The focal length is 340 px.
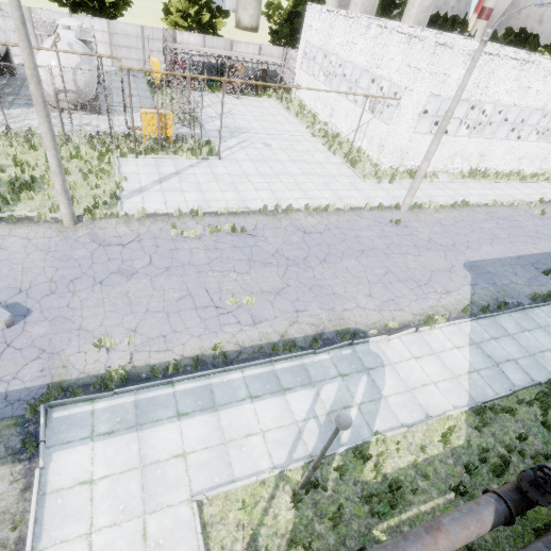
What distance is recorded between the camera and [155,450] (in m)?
8.12

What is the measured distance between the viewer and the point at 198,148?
2197 cm

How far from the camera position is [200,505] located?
24.4 ft

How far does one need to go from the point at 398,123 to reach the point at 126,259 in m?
19.9

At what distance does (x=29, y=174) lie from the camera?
1609 cm

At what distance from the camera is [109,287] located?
11.8 meters

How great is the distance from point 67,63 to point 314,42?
21974mm

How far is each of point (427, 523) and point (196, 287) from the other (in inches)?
372

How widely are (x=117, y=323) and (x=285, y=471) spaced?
21.8 feet

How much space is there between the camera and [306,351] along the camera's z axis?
434 inches

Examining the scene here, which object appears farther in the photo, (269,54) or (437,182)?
(269,54)

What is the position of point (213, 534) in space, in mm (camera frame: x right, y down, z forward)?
(-1317, 5477, 7091)

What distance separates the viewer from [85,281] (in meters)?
11.8

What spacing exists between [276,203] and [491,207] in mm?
15572

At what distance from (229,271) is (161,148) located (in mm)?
11904

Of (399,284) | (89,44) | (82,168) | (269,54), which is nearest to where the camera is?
(399,284)

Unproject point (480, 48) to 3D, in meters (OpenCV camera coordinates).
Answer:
(9.05, -10.02, 15.26)

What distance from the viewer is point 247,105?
31539 millimetres

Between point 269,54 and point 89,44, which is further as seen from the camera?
point 269,54

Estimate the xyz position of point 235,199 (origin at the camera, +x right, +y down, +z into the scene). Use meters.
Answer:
(-2.11, -3.99, 18.03)

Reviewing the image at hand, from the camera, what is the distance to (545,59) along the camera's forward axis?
1487 inches

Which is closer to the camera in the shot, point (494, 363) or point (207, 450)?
point (207, 450)

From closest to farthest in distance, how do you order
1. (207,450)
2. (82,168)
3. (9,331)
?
(207,450), (9,331), (82,168)
